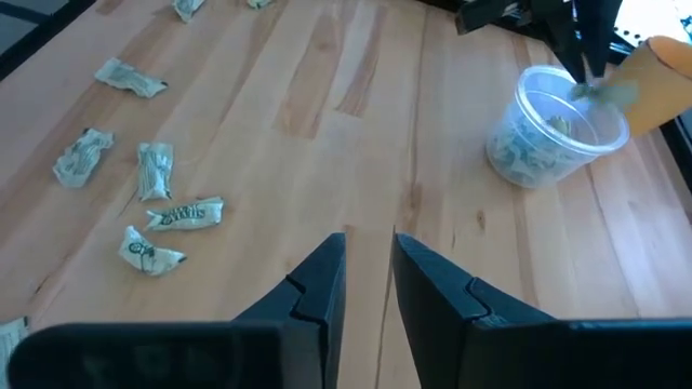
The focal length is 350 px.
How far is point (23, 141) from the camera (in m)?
0.276
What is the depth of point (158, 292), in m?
0.239
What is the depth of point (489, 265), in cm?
30.6
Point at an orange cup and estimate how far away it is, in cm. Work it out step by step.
Position in the image: (656, 66)
Edge pixels: (638, 47), (675, 115)
Span in pixels = sqrt((675 - 638)^2 + (115 - 47)^2) = 77 px
Actual span: about 8.6 cm
Distance from the camera = focal length * actual span / span in pixels = 350 * 8.6 / 77 = 39.1 cm
